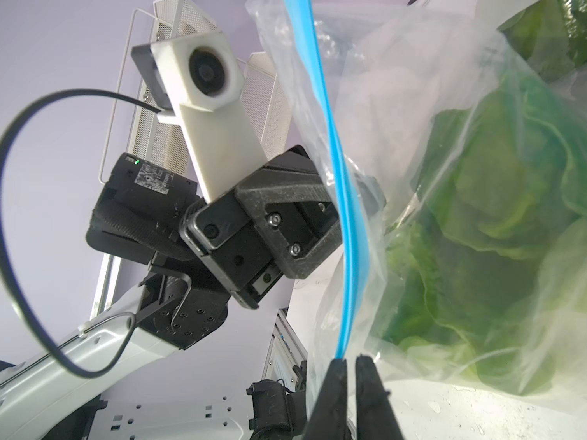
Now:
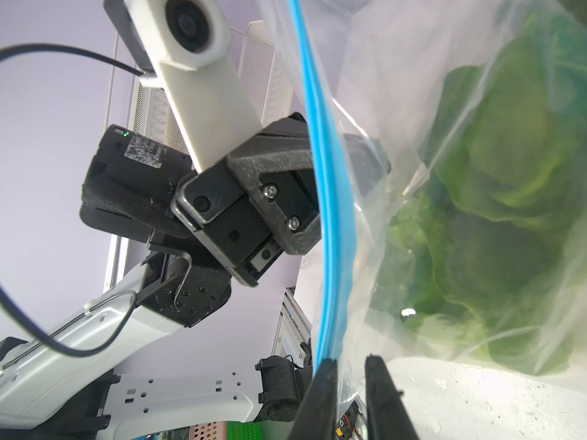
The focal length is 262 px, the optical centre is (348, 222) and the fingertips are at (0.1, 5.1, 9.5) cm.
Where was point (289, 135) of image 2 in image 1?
[294, 170]
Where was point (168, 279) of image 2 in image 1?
[166, 300]
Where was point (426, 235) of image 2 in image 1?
[418, 261]
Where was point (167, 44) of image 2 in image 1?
[189, 90]
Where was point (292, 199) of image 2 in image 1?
[294, 227]
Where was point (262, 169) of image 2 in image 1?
[269, 200]
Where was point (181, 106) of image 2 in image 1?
[195, 142]
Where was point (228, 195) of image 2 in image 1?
[235, 223]
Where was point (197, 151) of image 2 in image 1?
[207, 182]
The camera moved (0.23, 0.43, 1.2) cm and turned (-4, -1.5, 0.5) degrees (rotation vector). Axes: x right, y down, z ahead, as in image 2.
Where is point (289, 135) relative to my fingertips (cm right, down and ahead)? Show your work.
Match in image 1: (294, 170)
Lens distortion: small
With the camera's turn undone = (294, 170) rotated by (4, 1.5, -0.5) degrees = (300, 151)
Disparity in y = 151 − 135 = 16 px
Pixels from centre = 151 − 222 = -71 px
Depth = (focal length × move down − pixels from centre × move ahead) / disparity = (262 × 0.43 − (-71) × 1.2) / 16 = (112.66 − (-85.2)) / 16 = 197.86 / 16 = 12.4 cm
Right of the camera ≈ -2.8 cm
Down from the camera ≈ -3.8 cm
Offset = (right, down, depth) − fingertips = (-2.8, -3.8, 12.4) − (0.1, 5.1, 9.5) = (-2.9, -8.9, 2.9) cm
Between the fingers? no
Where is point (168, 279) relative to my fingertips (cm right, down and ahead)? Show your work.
Match in image 1: (166, 300)
Lens distortion: small, but non-square pixels can throw off triangulation
Estimated depth ≈ 23.8 cm
Right of the camera ≈ -16.4 cm
Down from the camera ≈ 4.8 cm
Offset = (right, down, depth) − fingertips = (-16.4, 4.8, 23.8) − (0.1, 5.1, 9.5) = (-16.5, -0.3, 14.3) cm
Between the fingers? no
